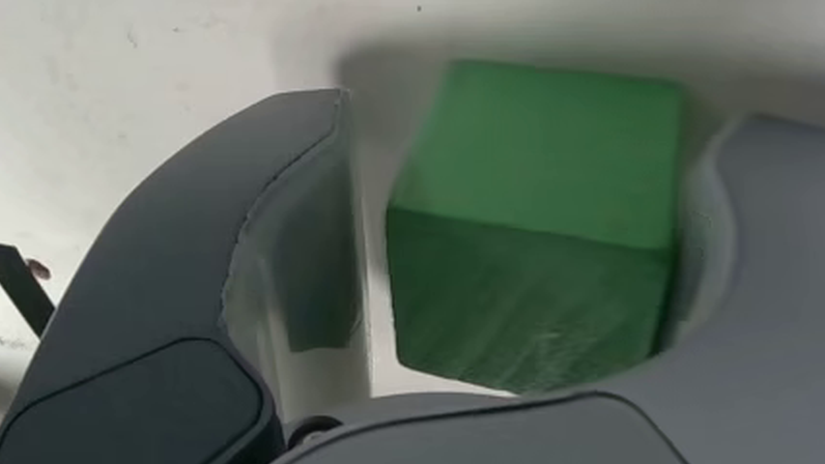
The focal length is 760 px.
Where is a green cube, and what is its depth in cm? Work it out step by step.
Position in the image: (532, 205)
Edges: (387, 215), (673, 244)
Span in the image = √((673 − 387)² + (244 − 215)²) = 287 px
Physical span ≈ 3.9 cm
Depth = focal length × physical span ÷ span in the image = 760 × 3.9 ÷ 287 = 10.3 cm
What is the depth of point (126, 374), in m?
0.07
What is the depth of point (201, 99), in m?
0.17
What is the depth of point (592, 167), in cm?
11.1
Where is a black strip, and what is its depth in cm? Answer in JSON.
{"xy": [4, 261], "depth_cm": 24.6}
